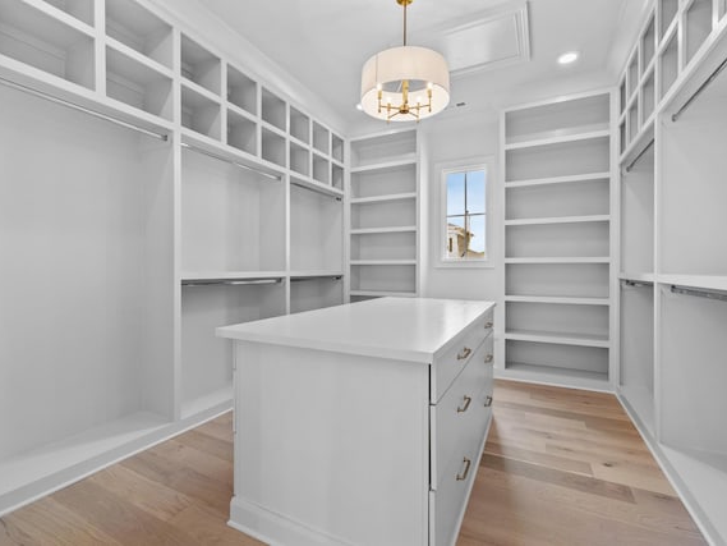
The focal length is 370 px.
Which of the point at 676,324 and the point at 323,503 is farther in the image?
the point at 676,324

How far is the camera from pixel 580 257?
3.35m

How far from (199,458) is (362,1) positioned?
2867 mm

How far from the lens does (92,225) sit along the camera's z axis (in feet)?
7.13

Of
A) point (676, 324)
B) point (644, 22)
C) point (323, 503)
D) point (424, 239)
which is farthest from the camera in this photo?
point (424, 239)

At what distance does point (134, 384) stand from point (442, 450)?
7.11 feet

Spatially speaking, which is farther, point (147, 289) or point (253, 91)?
point (253, 91)

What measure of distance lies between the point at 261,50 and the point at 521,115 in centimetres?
251

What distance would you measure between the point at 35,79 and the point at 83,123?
1.54 feet

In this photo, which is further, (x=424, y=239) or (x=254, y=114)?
(x=424, y=239)

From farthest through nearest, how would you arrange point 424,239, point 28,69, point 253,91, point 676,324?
point 424,239 > point 253,91 > point 676,324 > point 28,69

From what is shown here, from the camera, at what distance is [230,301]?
310 cm

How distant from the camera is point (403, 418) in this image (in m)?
1.13

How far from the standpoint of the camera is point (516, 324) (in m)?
3.71

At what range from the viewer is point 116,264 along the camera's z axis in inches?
90.6

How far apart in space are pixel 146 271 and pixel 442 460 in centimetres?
217

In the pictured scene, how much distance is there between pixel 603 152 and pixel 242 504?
387 cm

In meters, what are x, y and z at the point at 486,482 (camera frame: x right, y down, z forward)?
(0.59, 1.00, 1.76)

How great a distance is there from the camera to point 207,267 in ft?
9.52

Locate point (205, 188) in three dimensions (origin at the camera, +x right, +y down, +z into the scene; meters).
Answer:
(-1.24, -0.66, 2.85)

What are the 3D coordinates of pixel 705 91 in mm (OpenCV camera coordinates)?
(1623, -860, 1748)

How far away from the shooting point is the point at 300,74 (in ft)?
10.6

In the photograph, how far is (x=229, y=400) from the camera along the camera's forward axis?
8.80 ft
